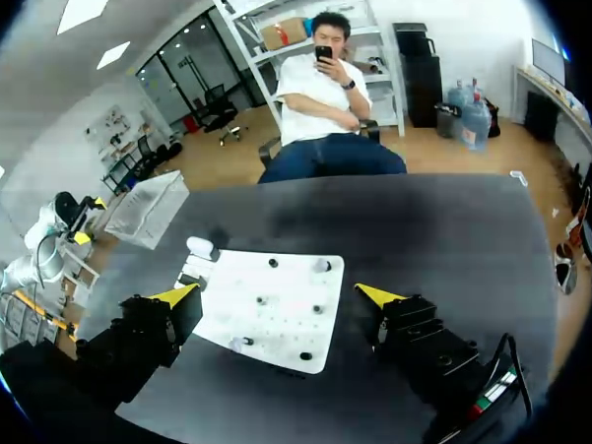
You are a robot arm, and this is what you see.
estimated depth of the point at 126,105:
2606mm
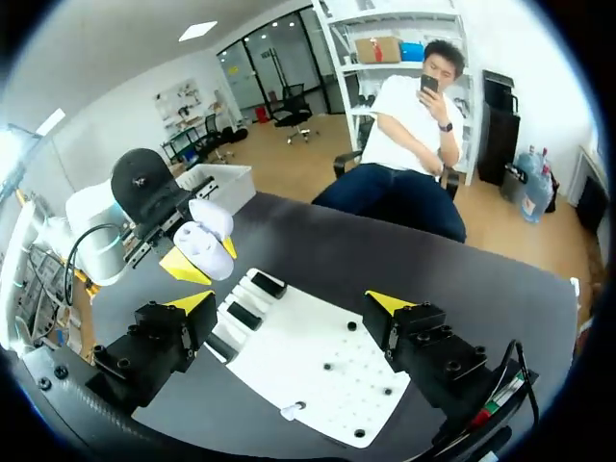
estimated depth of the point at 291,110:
2595mm
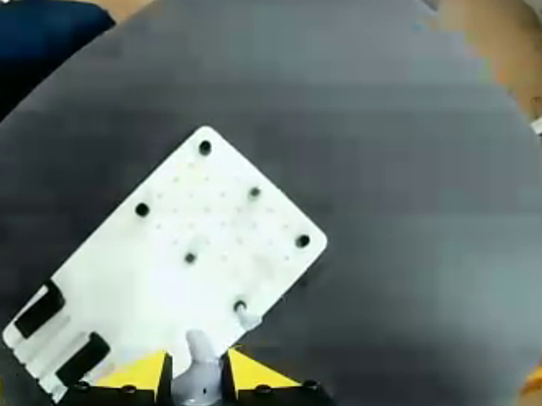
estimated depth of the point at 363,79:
366mm
